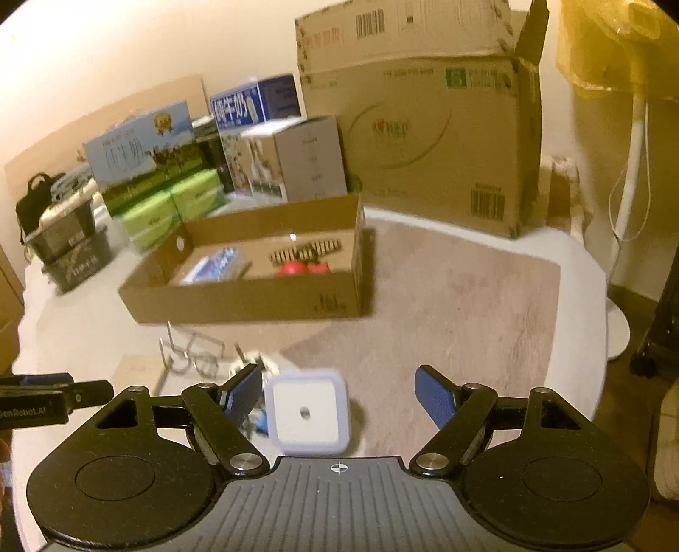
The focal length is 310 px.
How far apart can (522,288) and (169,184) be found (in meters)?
0.759

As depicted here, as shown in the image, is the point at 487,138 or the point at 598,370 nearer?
the point at 598,370

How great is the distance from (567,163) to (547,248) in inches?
20.63

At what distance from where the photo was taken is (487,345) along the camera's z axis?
289mm

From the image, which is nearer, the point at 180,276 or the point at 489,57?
the point at 489,57

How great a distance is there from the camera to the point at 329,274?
319 millimetres

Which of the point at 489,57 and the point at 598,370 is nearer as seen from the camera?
the point at 598,370

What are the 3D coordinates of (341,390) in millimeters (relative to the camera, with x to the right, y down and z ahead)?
(2, 70, 225)

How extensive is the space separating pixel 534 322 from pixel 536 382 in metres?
0.080

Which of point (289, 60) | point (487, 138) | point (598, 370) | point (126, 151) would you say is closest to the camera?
point (598, 370)

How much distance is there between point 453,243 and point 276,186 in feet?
0.986

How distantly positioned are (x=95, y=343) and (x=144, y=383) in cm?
18.5

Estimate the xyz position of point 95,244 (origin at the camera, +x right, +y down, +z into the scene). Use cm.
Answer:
(-57.2, -11.6, 58.0)

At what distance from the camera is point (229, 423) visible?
0.072 m

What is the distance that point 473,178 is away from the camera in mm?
414

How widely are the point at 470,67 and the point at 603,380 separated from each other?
0.407 meters

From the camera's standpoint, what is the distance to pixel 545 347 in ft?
0.880

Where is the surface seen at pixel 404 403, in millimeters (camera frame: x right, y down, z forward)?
(57, 95, 260)

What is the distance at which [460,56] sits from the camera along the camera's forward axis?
31.1 centimetres

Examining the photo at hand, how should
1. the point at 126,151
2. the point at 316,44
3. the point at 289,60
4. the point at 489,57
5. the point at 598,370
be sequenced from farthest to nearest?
the point at 289,60 > the point at 126,151 > the point at 316,44 > the point at 489,57 > the point at 598,370

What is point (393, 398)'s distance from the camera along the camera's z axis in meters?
0.267

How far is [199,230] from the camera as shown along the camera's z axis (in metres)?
0.542

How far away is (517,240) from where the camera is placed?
1.394ft
